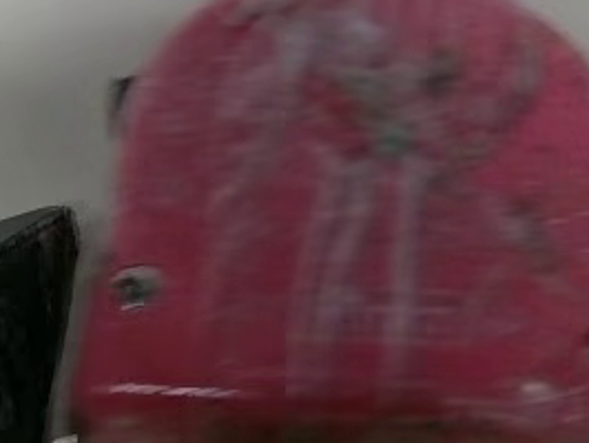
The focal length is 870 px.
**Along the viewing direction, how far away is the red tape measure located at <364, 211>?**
The red tape measure located at <364, 211> is at a depth of 8.4 cm.

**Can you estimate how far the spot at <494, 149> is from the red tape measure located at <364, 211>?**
The direct distance between the red tape measure located at <364, 211> and the spot at <494, 149> works out to 1.6 cm.

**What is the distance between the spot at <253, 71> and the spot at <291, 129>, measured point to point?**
The distance of the spot at <253, 71> from the spot at <291, 129> is about 0.9 cm.

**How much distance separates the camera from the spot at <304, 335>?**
From where the picture was taken, the spot at <304, 335> is about 7.7 cm away.

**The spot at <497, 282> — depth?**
In camera coordinates, the spot at <497, 282> has a depth of 8.0 cm.

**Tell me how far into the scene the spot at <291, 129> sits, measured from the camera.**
The spot at <291, 129> is at a depth of 8.8 cm.

